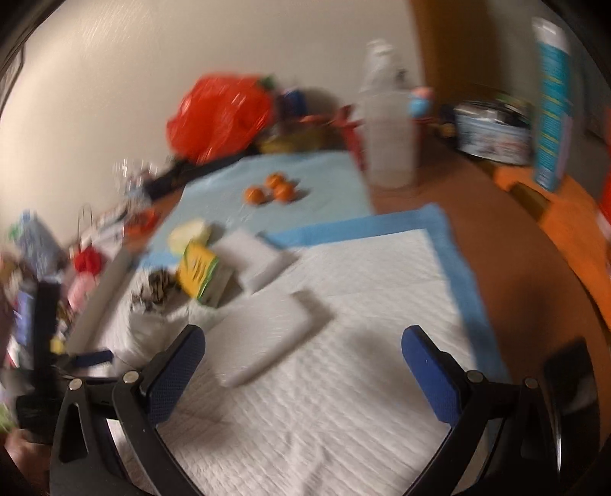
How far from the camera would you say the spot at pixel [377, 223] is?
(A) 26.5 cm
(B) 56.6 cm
A
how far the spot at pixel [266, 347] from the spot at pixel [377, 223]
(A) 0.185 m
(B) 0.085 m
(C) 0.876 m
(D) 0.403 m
A
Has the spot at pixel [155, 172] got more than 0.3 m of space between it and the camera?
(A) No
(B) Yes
B
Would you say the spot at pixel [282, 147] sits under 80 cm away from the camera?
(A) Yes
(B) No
A
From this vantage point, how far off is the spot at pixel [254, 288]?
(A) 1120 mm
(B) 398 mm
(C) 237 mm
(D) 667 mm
C
